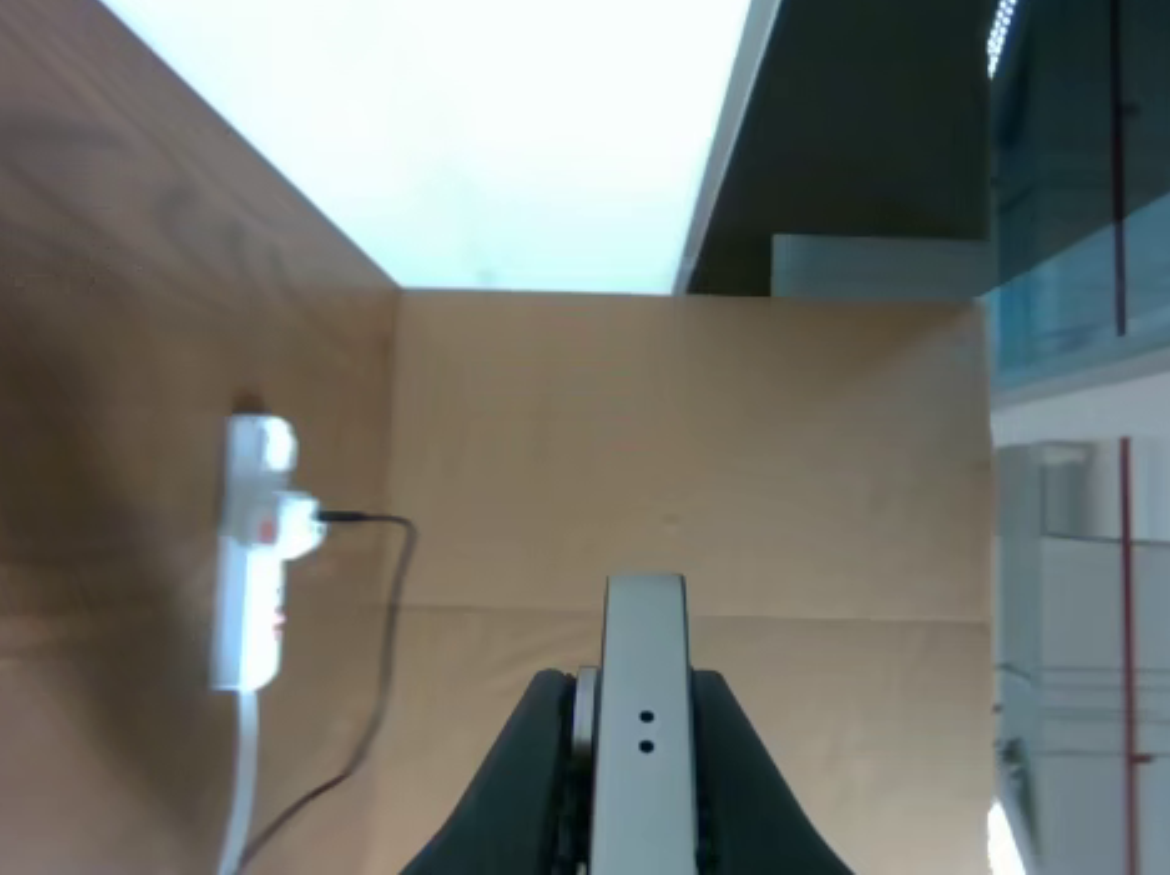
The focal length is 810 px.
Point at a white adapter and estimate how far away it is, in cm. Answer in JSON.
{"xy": [273, 529], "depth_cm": 59.2}
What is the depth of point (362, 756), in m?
0.963
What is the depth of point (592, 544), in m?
1.023
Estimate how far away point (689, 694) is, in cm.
8.2
